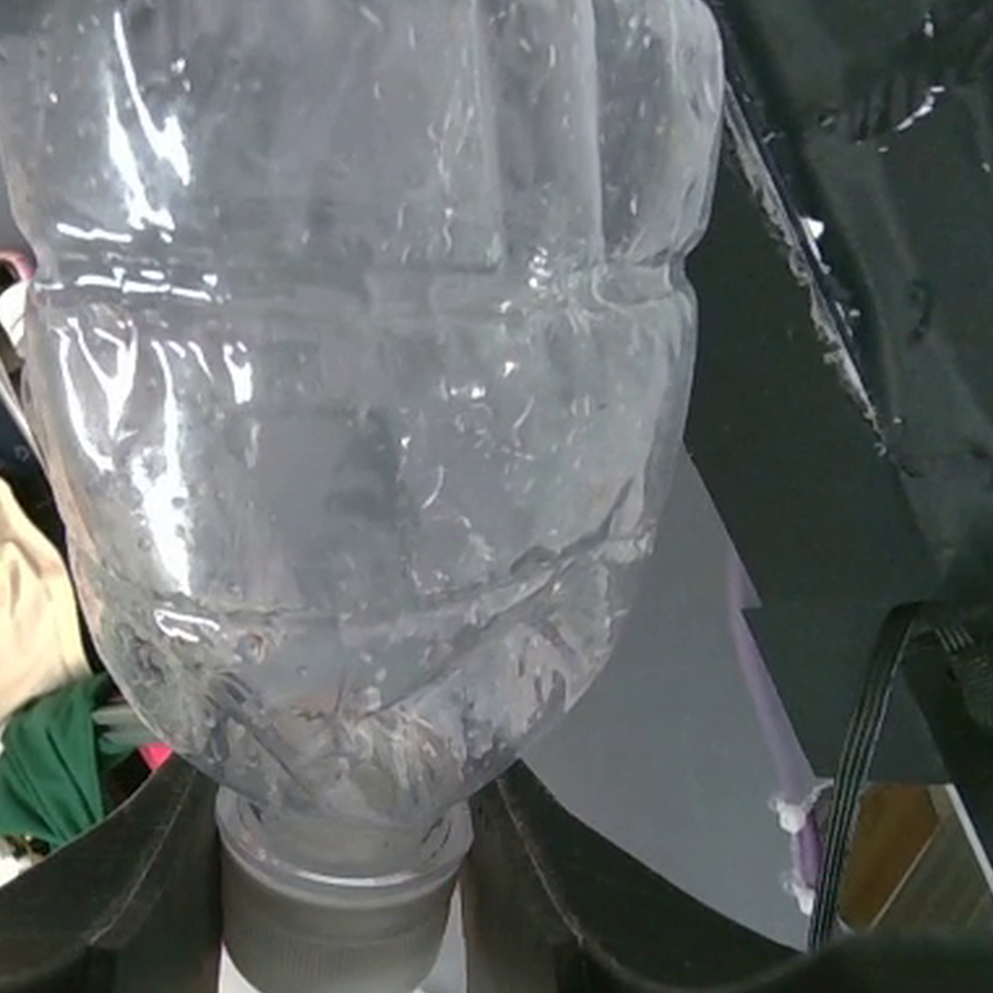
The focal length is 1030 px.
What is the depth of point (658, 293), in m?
0.09
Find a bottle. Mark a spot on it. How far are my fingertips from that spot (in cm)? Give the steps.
Where the fingertips would meet: at (351, 745), depth ≈ 14.9 cm
Bottle: at (363, 235), depth ≈ 7.5 cm
Forward = object depth - fingertip depth = 7.5 - 14.9 = -7.4 cm
Right of the fingertips ≈ 0.2 cm
Down from the fingertips ≈ -4.7 cm
Straight-line distance = √(forward² + right² + down²) = √((-7.4)² + 0.2² + (-4.7)²) = 8.8 cm
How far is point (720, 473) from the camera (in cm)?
29.5
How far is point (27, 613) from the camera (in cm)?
91.1
